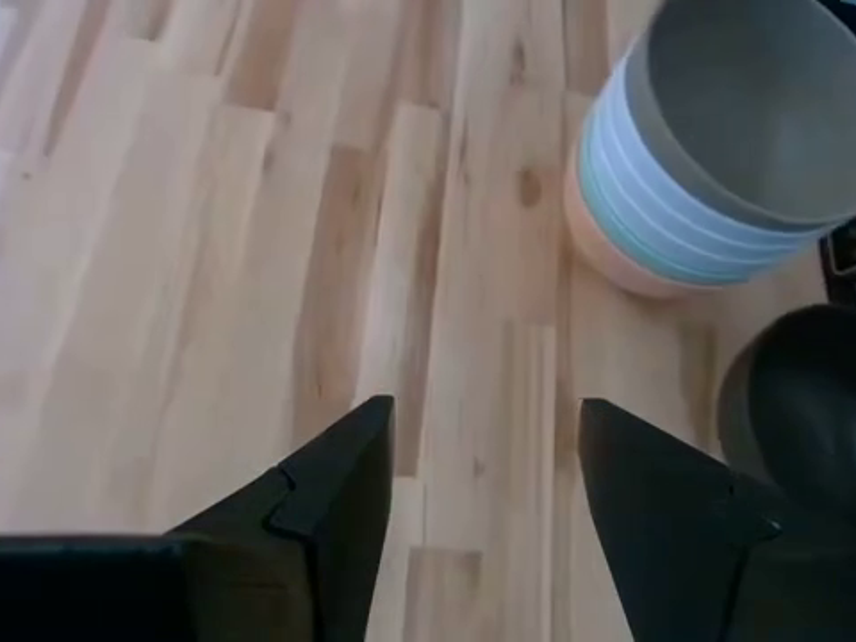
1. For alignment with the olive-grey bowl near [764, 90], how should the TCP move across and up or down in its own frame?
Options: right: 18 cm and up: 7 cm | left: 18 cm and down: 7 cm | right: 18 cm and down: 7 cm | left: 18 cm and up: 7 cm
right: 18 cm and up: 7 cm
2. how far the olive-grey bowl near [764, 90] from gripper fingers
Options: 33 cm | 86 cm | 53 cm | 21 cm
33 cm
